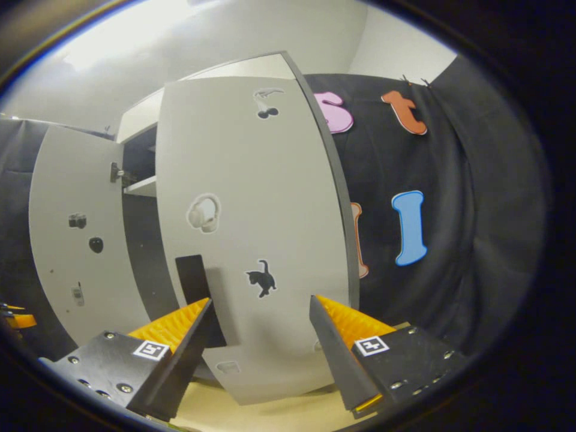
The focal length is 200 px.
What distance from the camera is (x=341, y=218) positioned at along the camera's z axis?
299 mm

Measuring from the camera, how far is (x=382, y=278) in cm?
67.6

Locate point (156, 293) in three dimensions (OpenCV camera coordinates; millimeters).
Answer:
(-377, 262, 421)

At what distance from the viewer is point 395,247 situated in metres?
0.667

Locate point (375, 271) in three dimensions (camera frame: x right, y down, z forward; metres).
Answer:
(0.353, 0.242, 0.677)

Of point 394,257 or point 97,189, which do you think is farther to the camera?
point 394,257

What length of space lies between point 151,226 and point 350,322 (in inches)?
23.16

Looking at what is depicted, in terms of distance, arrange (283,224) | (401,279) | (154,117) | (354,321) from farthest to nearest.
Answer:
(401,279) → (154,117) → (283,224) → (354,321)

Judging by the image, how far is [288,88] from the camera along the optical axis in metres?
0.299

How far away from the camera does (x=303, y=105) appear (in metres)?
0.303

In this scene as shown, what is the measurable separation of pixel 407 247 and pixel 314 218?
0.603 m

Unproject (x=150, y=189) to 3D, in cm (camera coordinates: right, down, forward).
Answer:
(-36.7, -8.6, 41.6)

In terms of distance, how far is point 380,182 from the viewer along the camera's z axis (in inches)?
26.04

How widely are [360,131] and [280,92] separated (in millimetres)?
493

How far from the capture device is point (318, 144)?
0.983 ft

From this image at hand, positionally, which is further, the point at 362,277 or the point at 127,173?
the point at 362,277

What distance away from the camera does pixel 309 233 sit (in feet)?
0.920

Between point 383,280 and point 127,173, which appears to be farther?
point 383,280

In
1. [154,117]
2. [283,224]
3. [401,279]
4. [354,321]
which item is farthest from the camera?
[401,279]

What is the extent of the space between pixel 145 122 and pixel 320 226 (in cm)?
53.2

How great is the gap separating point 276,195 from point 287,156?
0.240 feet

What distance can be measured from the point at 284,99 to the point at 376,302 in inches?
33.27

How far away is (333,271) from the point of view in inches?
11.35
